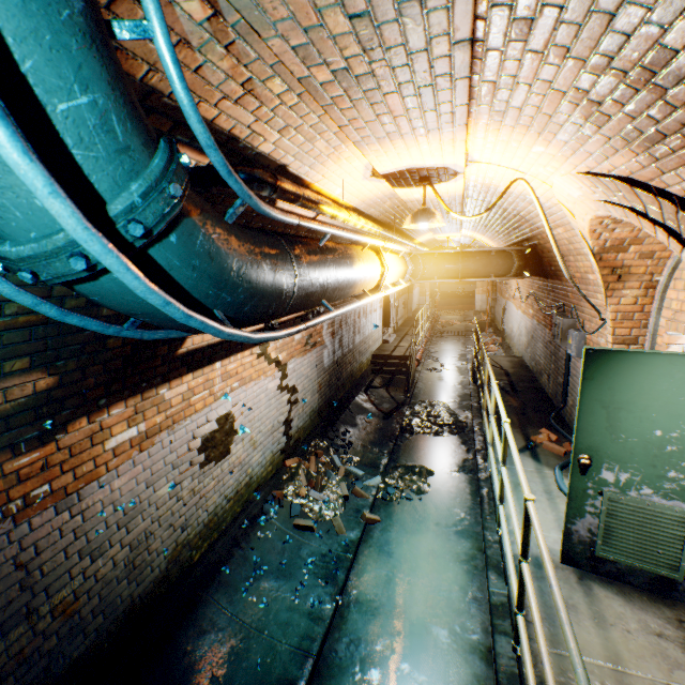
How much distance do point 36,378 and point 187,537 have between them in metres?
2.41

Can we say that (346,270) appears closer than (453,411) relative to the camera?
Yes

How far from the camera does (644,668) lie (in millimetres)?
2418

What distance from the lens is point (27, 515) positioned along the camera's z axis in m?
2.26

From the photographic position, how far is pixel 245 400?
4590 mm

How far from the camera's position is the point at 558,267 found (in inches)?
228

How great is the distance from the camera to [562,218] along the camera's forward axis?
4.03 metres

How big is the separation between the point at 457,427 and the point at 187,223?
810cm

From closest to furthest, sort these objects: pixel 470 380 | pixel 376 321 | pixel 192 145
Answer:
1. pixel 192 145
2. pixel 470 380
3. pixel 376 321

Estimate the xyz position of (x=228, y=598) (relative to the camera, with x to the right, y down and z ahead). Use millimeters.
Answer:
(-1242, 2793, 3732)

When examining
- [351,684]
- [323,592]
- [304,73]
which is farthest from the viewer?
[323,592]

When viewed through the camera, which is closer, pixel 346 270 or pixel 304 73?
pixel 304 73

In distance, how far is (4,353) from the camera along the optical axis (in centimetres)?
199

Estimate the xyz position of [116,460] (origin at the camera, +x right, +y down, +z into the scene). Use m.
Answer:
(-1.88, 0.98, 2.84)

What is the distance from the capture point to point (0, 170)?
2.23ft

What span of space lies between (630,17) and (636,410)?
104 inches

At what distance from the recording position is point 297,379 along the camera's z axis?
19.9 ft

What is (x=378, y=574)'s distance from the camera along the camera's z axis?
437 cm

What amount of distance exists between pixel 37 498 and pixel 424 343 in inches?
552

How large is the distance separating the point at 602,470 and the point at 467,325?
739 inches

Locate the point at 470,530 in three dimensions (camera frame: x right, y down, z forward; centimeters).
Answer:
(188, 276, 504)

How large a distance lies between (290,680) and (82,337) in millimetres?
3510

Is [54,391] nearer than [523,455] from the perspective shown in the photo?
Yes
